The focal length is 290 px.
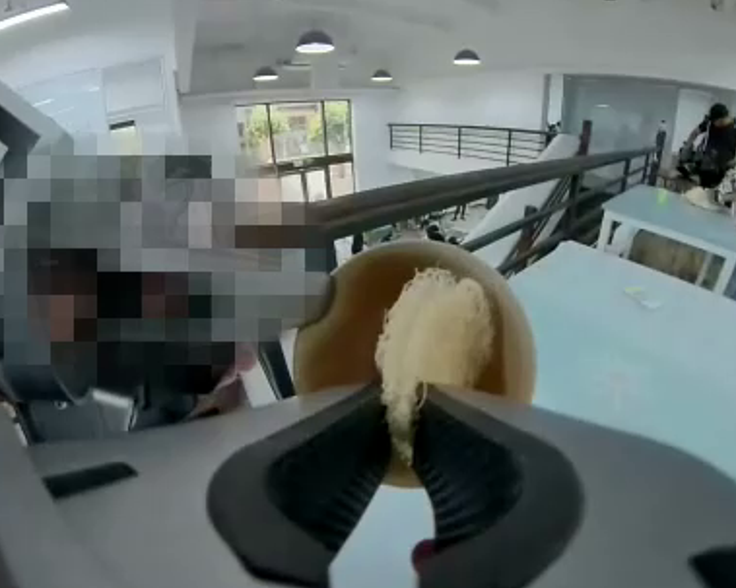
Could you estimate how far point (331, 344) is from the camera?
0.15m

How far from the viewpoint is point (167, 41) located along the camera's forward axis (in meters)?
2.69

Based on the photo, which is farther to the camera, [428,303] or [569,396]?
[569,396]

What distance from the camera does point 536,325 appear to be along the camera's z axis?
0.58 meters

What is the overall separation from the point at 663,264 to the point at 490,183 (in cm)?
284.3

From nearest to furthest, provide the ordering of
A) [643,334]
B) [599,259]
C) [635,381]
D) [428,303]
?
[428,303] < [635,381] < [643,334] < [599,259]

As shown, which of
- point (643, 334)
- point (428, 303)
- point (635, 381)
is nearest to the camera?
point (428, 303)

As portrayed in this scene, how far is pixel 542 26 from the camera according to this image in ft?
10.70

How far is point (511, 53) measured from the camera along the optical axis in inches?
155.26

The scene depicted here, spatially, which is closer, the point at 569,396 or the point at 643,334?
the point at 569,396

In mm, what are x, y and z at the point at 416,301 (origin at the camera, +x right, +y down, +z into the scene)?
(18, 3, 109)

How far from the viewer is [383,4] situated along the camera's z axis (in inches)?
138.80

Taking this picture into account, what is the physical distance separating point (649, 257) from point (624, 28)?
3984 mm

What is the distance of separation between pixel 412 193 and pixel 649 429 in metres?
0.65

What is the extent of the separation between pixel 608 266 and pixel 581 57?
5340 millimetres

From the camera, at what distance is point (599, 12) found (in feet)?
8.14

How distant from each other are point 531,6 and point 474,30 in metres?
1.26

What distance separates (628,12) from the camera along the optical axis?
2.15 metres

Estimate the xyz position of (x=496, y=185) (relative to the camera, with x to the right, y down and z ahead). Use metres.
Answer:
(0.382, -0.321, 0.781)

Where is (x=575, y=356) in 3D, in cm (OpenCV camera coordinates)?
(39.9, 13.6, 49.2)

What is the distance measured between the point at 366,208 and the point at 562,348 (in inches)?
19.39

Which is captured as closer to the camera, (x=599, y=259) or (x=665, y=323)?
(x=665, y=323)

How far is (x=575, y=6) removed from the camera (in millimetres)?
2681
